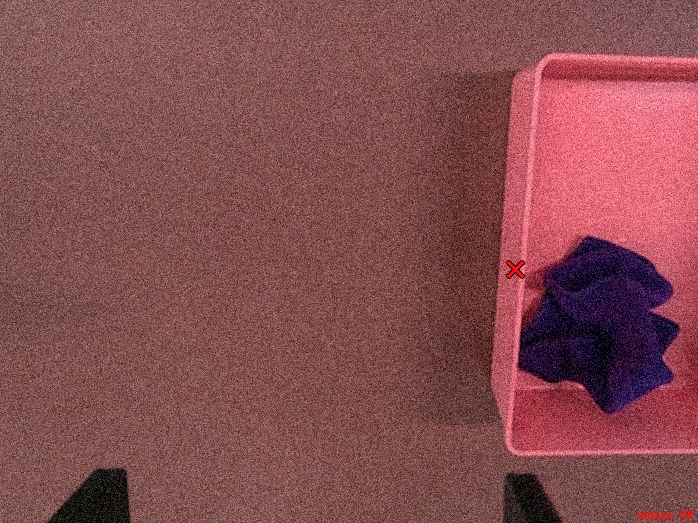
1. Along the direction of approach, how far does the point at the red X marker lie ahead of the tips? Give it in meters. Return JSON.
{"estimate_m": 0.348}
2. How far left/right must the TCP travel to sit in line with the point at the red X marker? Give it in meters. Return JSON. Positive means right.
{"right_m": 0.134}
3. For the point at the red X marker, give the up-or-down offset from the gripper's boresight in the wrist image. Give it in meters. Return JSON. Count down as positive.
{"down_m": -0.008}
